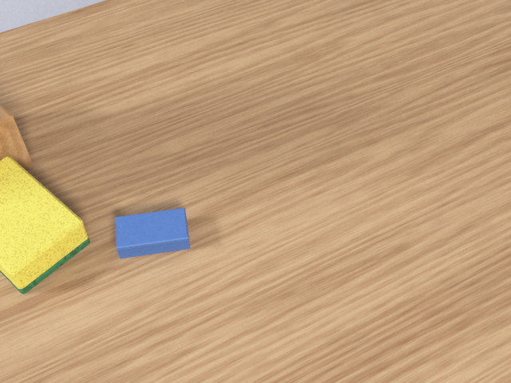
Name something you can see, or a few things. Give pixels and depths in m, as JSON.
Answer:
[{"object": "block", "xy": [152, 233], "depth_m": 0.472}]

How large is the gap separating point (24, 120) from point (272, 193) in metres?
0.23

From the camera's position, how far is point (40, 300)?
17.98 inches

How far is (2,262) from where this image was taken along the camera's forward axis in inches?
17.41

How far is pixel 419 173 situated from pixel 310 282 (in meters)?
0.14

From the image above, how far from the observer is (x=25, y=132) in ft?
1.82

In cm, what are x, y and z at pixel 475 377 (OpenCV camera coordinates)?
(14.0, 11.9, 42.0)

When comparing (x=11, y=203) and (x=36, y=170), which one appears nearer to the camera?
(x=11, y=203)

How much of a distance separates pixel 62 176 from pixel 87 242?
0.07 metres

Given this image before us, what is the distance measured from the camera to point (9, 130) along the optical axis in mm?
492

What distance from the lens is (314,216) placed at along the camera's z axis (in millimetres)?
499

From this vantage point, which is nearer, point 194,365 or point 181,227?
point 194,365

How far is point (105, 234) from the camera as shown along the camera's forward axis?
49.0 cm

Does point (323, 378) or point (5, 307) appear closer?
point (323, 378)

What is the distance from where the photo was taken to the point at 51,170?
0.53 metres

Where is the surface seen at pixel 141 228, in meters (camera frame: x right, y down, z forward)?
(-0.082, 0.027, 0.475)

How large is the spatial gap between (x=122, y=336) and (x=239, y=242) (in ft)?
0.35

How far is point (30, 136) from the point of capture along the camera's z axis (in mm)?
552
